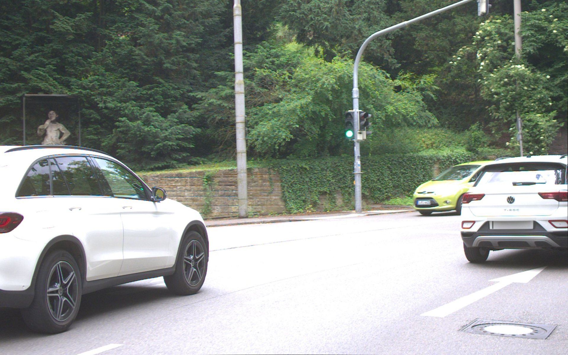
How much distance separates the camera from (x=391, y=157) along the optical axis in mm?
34277

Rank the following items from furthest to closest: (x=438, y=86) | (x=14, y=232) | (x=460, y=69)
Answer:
1. (x=438, y=86)
2. (x=460, y=69)
3. (x=14, y=232)

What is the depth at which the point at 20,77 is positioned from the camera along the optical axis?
35.7 metres

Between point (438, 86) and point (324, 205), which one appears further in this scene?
point (438, 86)

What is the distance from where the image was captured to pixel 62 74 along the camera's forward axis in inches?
1375

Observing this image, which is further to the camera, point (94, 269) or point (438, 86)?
point (438, 86)

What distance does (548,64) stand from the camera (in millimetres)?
37501

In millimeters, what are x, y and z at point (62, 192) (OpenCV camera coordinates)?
(-1928, 158, 8901)

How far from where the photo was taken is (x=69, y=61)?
115 ft

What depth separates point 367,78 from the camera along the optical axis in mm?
32492

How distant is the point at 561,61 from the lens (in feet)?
123

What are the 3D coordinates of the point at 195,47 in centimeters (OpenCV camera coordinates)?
(-302, -435, 3515)

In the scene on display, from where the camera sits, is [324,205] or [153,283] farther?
[324,205]

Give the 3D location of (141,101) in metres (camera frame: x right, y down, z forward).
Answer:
(-4.68, -2.38, 33.83)

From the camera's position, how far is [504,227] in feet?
44.6

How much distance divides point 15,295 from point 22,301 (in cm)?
8

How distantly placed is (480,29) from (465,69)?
1546 mm

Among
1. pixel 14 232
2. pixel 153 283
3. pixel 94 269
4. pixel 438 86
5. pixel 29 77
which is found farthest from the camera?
pixel 438 86

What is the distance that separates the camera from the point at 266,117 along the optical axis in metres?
33.3

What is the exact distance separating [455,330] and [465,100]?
118 ft

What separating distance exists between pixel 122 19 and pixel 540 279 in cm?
2464

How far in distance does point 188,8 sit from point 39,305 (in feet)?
89.7

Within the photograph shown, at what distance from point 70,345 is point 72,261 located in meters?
0.85
